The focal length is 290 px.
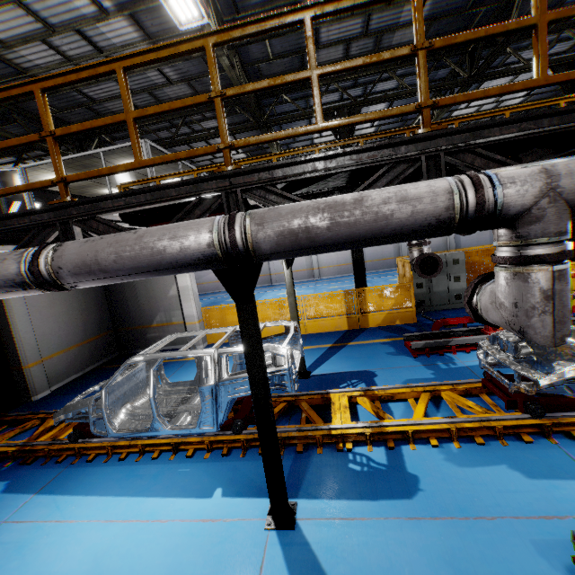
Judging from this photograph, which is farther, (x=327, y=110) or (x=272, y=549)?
(x=327, y=110)

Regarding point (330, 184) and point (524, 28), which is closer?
point (524, 28)

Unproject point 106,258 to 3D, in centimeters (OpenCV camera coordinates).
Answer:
(-170, -27, 270)

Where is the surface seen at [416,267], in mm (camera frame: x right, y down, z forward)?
(2925, -459, 6523)

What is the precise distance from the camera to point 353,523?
342 cm

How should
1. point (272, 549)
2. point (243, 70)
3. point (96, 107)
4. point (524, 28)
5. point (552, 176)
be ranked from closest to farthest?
point (552, 176)
point (524, 28)
point (272, 549)
point (243, 70)
point (96, 107)

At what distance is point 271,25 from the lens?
2.78 m

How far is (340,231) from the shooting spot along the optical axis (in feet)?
7.91

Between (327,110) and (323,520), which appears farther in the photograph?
(327,110)

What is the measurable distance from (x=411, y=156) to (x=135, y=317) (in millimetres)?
11695

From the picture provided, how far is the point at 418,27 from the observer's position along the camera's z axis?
263 cm

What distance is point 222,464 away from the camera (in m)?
4.72

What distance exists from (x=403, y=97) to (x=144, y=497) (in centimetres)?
1325

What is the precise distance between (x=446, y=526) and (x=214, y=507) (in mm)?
2892

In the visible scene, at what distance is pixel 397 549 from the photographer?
10.1 ft

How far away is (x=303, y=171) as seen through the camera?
292 centimetres

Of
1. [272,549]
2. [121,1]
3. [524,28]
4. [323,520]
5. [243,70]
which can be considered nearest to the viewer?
[524,28]

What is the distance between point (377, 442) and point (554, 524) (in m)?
2.13

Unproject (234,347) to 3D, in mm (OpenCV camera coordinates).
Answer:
(-866, 985, 4738)

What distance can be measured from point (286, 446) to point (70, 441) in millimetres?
4170

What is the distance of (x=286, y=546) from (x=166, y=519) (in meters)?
1.71

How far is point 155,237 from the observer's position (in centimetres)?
264

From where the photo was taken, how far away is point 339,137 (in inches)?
419
